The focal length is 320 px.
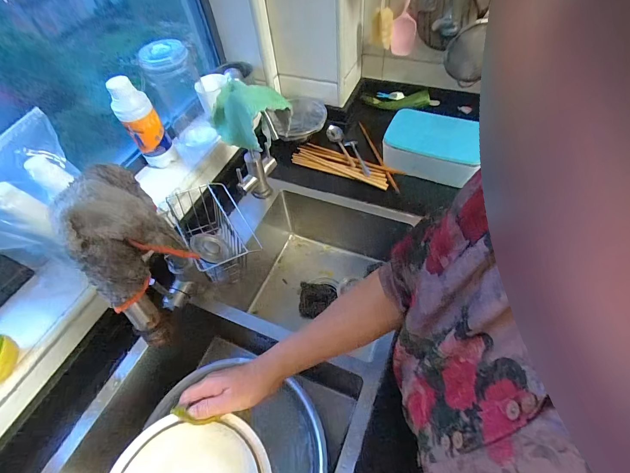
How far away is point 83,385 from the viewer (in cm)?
54.8

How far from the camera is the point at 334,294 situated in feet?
2.583

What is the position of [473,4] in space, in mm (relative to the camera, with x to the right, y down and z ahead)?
(348, -510, 694)

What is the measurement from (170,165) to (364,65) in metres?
0.607

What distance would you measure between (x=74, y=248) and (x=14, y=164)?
0.326 metres

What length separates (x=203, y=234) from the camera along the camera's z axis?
2.210ft

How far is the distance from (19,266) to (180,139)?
0.403m

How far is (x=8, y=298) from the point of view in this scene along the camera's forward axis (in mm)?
531

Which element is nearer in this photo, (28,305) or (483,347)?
(483,347)

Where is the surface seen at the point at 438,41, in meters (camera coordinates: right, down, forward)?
(0.289, -0.458, 0.742)

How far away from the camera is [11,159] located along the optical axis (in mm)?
450

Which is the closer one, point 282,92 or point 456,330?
point 456,330

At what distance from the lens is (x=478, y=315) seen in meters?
0.250

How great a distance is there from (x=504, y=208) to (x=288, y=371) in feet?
1.094

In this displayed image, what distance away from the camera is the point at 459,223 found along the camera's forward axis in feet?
0.904

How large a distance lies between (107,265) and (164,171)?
50.2 centimetres

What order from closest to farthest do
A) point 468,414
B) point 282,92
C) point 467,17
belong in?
point 468,414
point 467,17
point 282,92

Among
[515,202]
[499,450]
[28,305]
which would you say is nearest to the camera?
[515,202]

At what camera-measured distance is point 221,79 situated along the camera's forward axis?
77.9cm

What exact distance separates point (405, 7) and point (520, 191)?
0.780 meters

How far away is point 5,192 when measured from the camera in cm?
44.5

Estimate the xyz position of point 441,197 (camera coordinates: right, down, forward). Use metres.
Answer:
(0.292, -0.091, 0.732)

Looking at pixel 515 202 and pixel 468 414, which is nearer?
pixel 515 202
